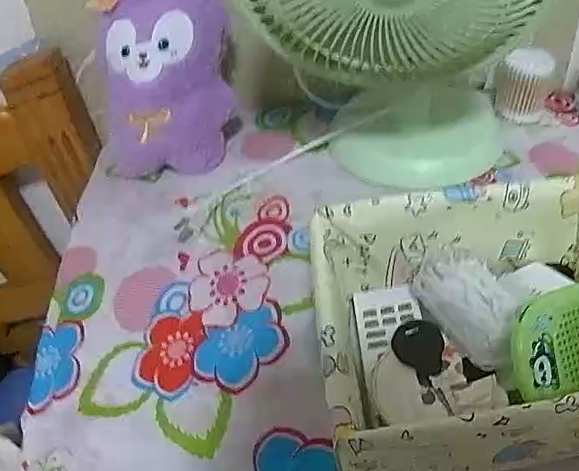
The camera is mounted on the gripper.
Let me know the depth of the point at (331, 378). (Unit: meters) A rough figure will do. 0.24
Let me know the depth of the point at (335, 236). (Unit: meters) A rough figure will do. 0.32
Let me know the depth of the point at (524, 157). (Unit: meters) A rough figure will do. 0.48
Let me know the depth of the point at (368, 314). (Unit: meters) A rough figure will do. 0.35
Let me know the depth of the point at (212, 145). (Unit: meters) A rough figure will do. 0.52
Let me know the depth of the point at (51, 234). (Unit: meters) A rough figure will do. 0.71
